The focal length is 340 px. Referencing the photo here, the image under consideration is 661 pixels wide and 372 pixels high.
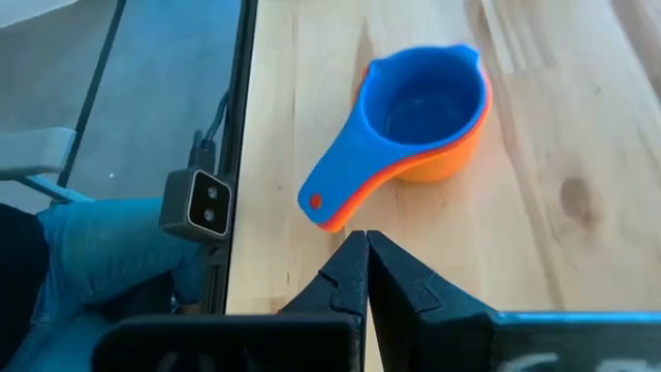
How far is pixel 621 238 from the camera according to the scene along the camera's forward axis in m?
0.202

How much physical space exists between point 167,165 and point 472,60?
1.469 meters

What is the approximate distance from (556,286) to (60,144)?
82.8 centimetres

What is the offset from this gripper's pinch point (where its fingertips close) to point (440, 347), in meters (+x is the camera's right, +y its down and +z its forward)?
(0.005, 0.005, -0.059)

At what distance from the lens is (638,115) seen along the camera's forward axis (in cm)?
22.6

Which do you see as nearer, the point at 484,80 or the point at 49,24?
the point at 484,80

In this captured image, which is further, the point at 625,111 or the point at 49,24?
the point at 49,24

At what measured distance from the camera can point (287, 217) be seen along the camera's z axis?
10.64 inches

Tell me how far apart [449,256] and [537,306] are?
0.057 meters

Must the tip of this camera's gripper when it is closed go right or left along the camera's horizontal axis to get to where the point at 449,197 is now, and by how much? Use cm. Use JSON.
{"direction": "right", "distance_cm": 6.9}

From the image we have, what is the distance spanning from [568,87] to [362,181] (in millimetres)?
178

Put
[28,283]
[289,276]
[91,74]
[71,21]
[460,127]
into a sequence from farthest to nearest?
[71,21], [91,74], [28,283], [289,276], [460,127]

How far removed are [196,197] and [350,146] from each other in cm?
11.8

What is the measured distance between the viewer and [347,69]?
31.2cm

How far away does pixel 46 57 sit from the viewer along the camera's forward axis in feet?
6.850

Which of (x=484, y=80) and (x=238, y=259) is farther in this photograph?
(x=238, y=259)

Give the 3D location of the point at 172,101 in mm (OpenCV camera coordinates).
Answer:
(-779, -404, 1578)

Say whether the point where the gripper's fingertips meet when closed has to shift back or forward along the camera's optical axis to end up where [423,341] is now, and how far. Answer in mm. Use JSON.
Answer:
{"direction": "back", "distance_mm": 53}

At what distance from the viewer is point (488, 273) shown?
215 millimetres

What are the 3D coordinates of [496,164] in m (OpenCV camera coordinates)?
(0.113, -0.016, 0.240)

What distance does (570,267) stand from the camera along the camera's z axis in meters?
0.204

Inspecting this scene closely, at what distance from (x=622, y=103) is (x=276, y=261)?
27.2cm

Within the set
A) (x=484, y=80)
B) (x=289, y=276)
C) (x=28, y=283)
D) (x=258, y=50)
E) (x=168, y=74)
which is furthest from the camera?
(x=168, y=74)

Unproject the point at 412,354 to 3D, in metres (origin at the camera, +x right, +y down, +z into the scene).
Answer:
(0.014, 0.031, 0.062)

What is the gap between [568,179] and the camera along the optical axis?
223 millimetres

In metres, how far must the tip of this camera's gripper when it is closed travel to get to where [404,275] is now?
0.036

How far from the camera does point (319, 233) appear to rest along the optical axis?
258 millimetres
